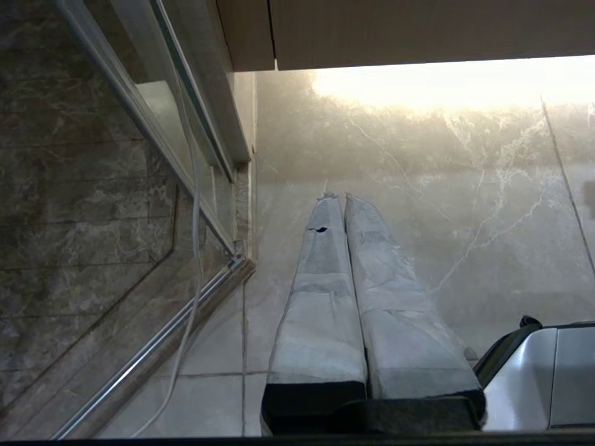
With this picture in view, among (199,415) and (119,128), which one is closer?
(199,415)

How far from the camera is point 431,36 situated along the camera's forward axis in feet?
1.719

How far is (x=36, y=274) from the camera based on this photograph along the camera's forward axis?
0.665m

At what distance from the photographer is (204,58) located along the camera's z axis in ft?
1.567

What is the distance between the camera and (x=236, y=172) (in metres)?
0.708

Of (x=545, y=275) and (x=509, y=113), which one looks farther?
(x=509, y=113)

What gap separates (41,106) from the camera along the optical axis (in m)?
0.800

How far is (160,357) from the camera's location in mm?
605

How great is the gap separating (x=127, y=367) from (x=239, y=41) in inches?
19.41

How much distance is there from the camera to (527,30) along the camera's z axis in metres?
0.519

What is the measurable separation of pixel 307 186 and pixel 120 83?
0.498 metres

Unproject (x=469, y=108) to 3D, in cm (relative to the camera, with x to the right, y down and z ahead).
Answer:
(34.5, -23.0, 78.8)

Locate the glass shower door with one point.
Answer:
[158, 124]

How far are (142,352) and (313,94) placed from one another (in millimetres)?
573

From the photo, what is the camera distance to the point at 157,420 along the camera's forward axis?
0.595 meters

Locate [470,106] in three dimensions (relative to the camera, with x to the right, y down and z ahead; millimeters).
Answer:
(348, -233, 789)

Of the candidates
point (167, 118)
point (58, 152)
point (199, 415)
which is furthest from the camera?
point (58, 152)

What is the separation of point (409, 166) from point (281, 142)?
0.827ft
